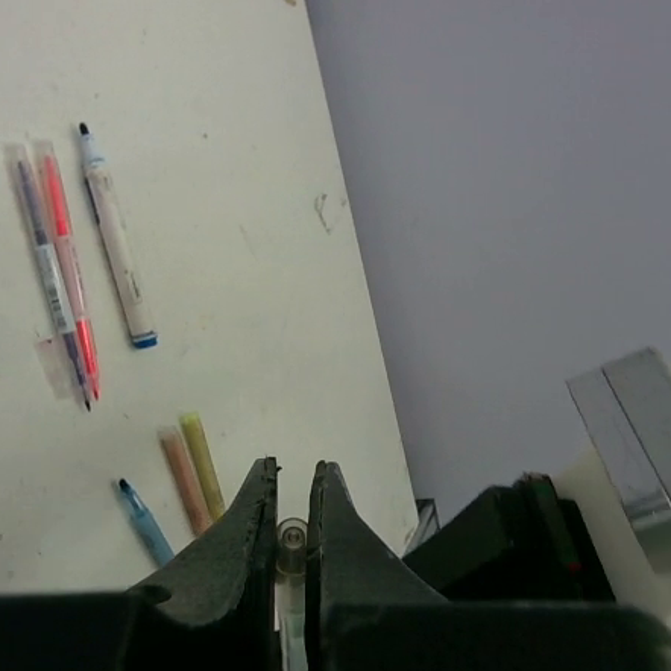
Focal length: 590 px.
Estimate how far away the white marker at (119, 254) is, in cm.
35.3
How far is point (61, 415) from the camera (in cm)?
32.0
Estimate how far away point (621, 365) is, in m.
0.140
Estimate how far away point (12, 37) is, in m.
0.320
